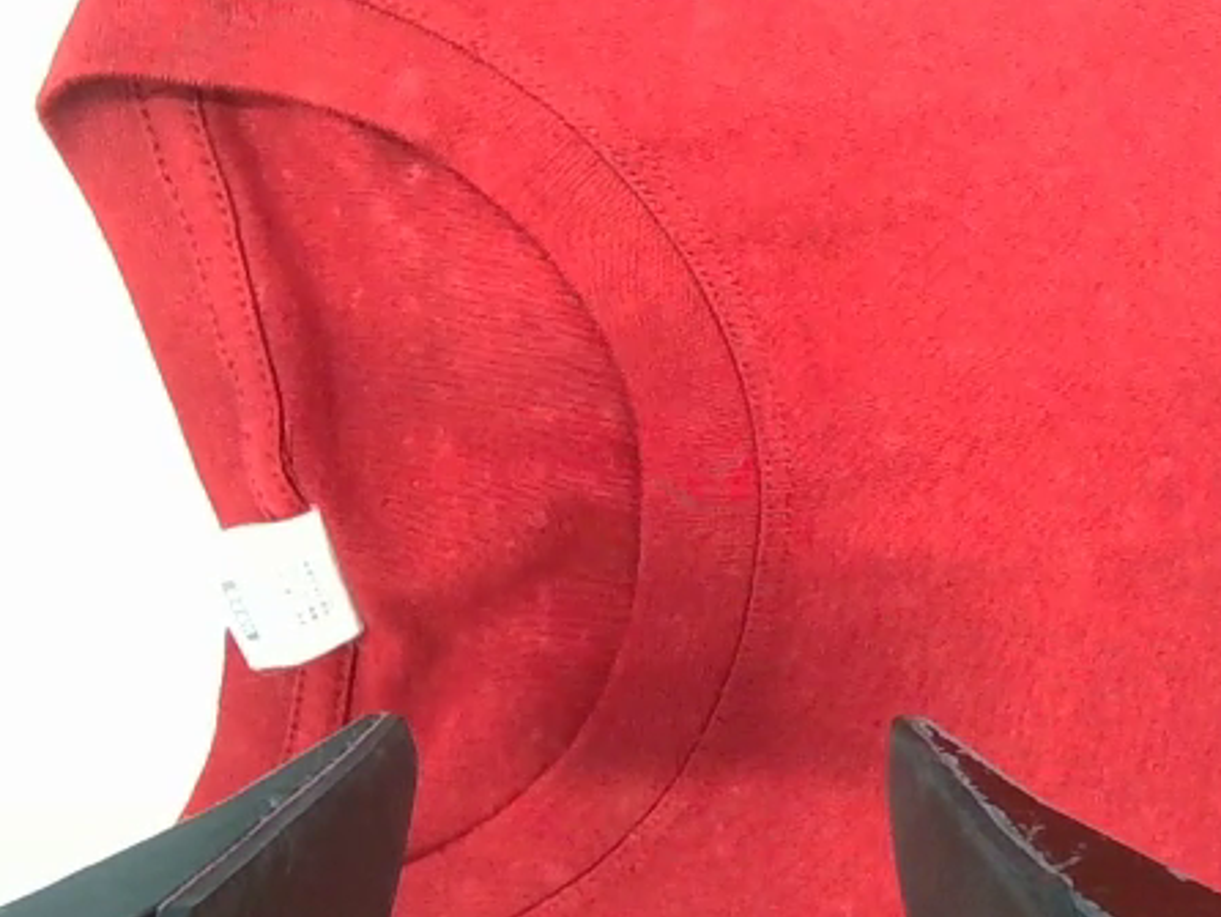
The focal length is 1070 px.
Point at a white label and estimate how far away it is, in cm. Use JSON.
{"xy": [288, 609], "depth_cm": 18.2}
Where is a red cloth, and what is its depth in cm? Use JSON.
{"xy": [781, 324], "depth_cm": 17.6}
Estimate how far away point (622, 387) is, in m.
0.181
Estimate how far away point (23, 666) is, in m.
0.204
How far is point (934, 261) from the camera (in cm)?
17.3
